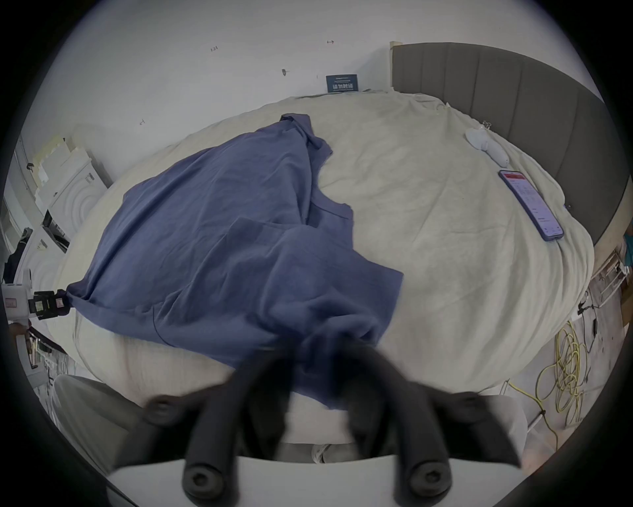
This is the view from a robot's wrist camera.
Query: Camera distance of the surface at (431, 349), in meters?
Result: ~0.115 meters.
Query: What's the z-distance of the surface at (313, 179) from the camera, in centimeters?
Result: ~24.2 centimeters.
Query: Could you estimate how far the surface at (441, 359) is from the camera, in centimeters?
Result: ~10.8 centimeters.
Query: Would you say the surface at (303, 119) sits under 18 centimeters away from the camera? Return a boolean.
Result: False
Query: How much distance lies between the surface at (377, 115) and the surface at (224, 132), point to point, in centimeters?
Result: ~49.9 centimeters.
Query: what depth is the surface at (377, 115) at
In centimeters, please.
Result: ~37.4 centimeters.
